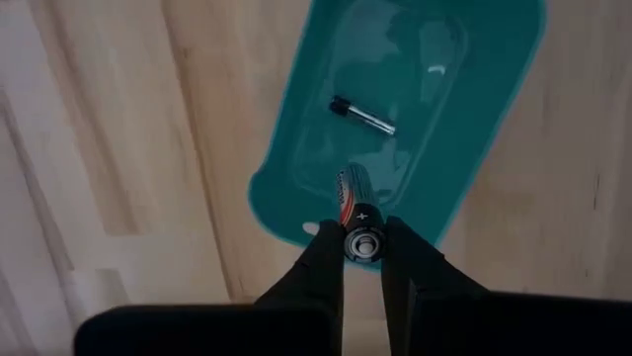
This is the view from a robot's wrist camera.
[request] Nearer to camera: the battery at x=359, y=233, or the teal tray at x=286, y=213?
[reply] battery
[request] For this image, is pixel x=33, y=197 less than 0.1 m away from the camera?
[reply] no
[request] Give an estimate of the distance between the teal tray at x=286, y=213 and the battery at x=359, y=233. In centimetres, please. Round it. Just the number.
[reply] 10
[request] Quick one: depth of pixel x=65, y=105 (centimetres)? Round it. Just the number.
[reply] 23
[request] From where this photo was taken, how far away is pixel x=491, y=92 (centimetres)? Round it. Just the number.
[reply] 15
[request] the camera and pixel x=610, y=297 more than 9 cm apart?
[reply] yes
